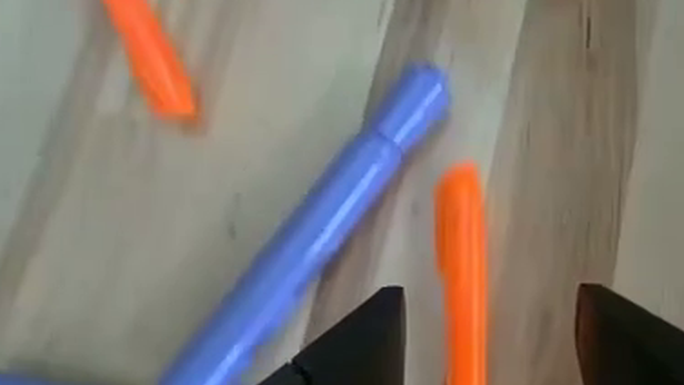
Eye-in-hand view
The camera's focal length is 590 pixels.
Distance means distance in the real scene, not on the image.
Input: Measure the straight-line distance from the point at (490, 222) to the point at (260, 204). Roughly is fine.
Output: distance from the point at (490, 222) to the point at (260, 204) is roughly 0.07 meters
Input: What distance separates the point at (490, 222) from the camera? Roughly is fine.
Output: Along the camera's viewing axis, the point at (490, 222) is 0.18 meters out.
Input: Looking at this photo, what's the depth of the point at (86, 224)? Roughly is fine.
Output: The photo places the point at (86, 224) at a depth of 0.20 meters.
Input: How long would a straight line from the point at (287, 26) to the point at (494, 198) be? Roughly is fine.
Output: The actual distance between the point at (287, 26) and the point at (494, 198) is close to 0.09 meters.
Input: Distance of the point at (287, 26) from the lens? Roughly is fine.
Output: The point at (287, 26) has a depth from the camera of 0.21 meters.
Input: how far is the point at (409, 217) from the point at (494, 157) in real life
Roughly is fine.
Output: The point at (409, 217) lies at a distance from the point at (494, 157) of about 0.03 meters.
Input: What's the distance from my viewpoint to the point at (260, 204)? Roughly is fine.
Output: The point at (260, 204) is at a depth of 0.19 meters.
